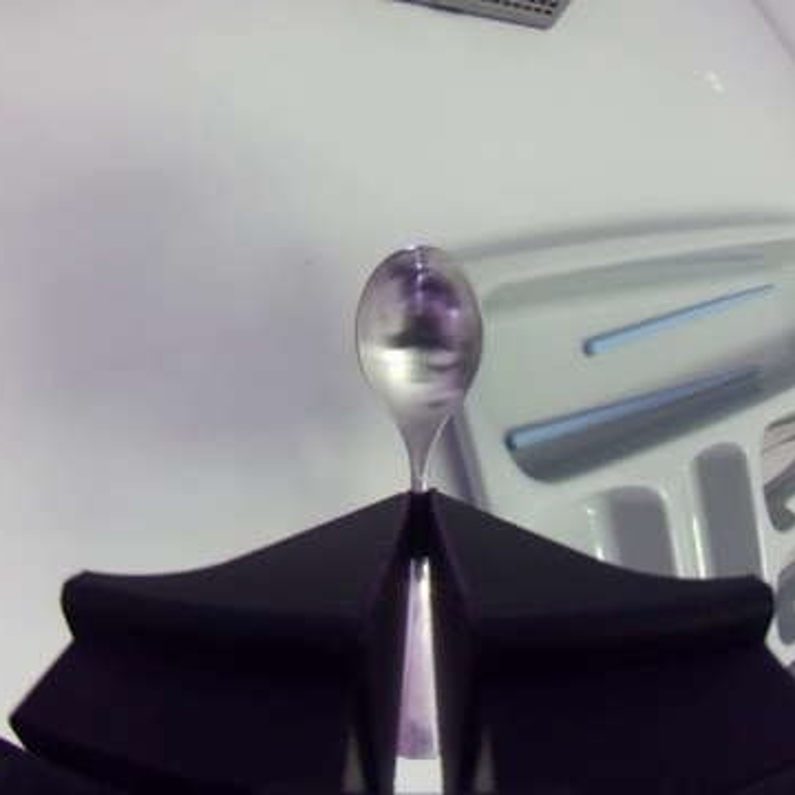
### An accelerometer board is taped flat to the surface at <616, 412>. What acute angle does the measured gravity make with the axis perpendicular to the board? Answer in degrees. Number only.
21

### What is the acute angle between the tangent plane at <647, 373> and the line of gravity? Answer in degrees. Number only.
89

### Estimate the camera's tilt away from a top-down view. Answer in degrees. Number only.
15

